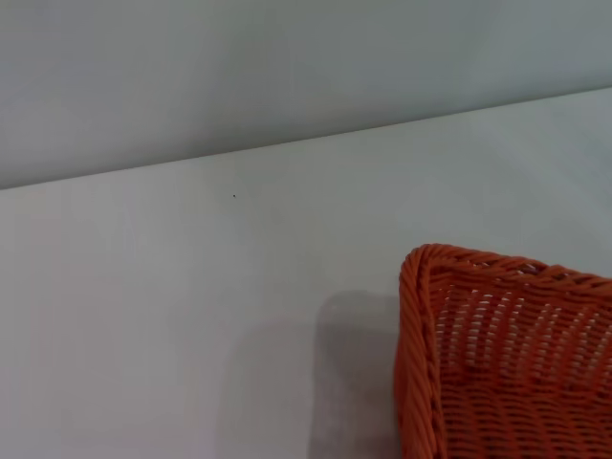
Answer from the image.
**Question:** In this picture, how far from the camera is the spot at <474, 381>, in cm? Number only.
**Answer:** 37.3

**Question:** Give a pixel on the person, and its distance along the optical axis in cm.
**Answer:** Person not visible.

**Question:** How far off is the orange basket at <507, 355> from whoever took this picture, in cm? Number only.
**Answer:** 36.9

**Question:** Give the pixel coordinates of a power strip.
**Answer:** Not in frame.

